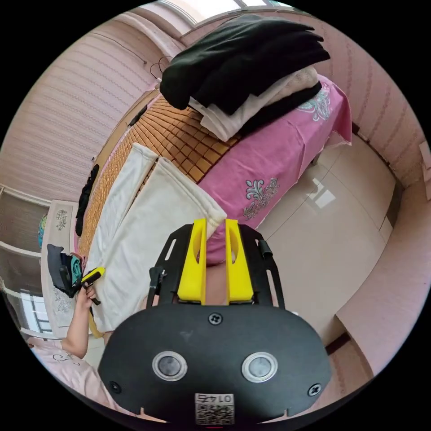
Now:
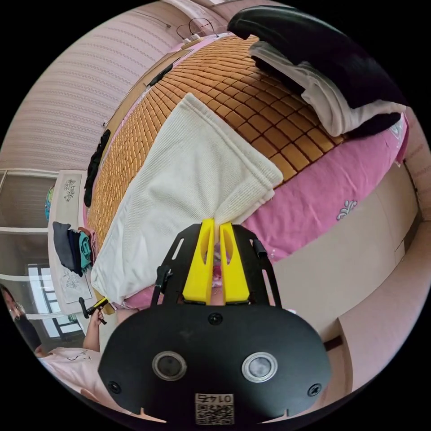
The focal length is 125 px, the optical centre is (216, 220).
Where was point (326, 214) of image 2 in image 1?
[230, 194]
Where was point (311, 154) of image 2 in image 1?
[212, 159]
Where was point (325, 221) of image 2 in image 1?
[233, 200]
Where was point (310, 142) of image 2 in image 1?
[212, 152]
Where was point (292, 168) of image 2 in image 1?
[201, 172]
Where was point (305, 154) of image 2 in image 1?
[209, 160]
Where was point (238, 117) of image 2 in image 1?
[176, 149]
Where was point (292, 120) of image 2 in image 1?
[204, 142]
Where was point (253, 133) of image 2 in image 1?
[182, 157]
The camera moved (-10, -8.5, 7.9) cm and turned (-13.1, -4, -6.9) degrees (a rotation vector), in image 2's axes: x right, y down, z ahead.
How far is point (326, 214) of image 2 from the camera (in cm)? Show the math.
In image 1: (230, 194)
Lens distortion: too large to triangulate
Depth ~ 13.2 cm
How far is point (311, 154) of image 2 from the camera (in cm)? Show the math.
In image 1: (212, 159)
Lens distortion: too large to triangulate
Depth ~ 12.5 cm
